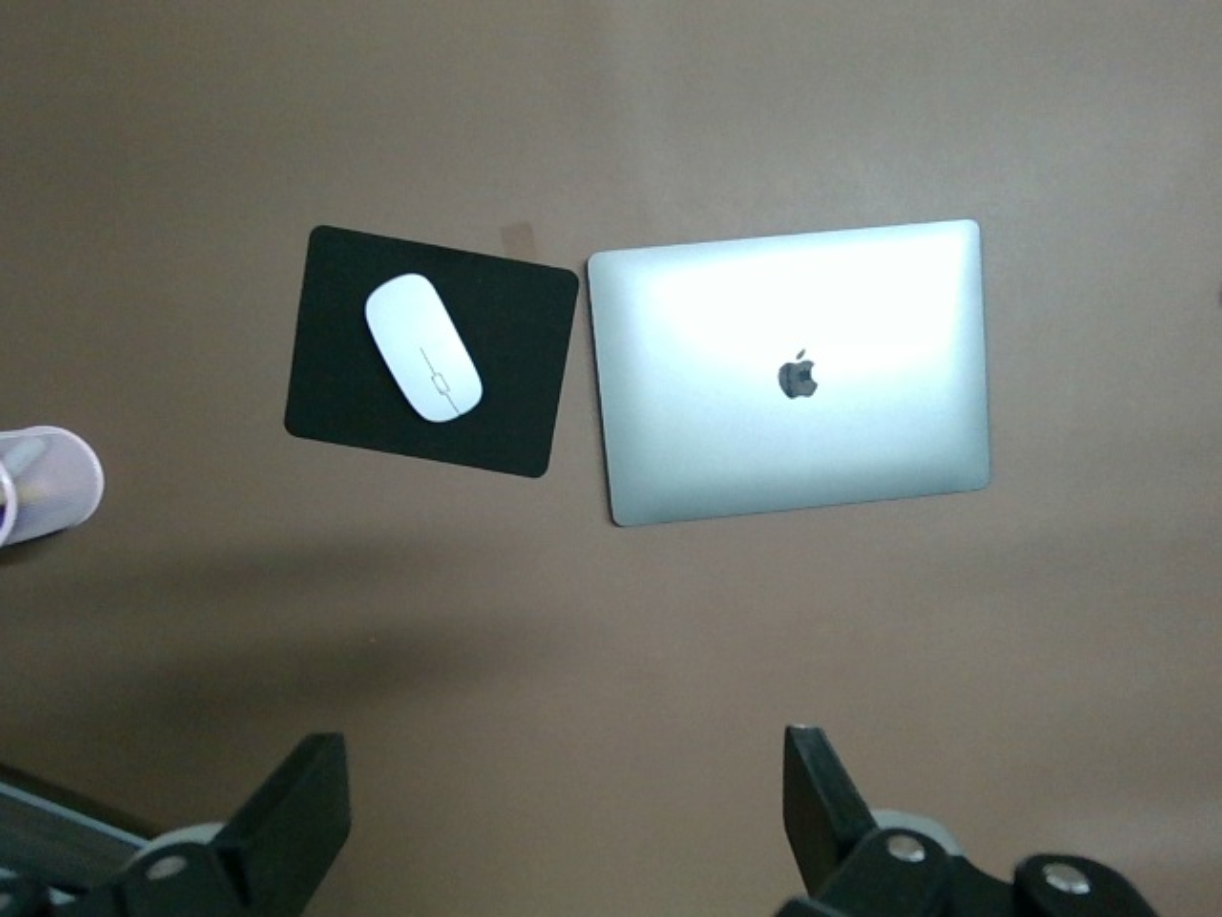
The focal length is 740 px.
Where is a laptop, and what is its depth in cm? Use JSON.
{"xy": [783, 371], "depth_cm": 57.4}
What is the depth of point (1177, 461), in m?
0.598
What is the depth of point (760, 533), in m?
0.594
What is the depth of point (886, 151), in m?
0.563
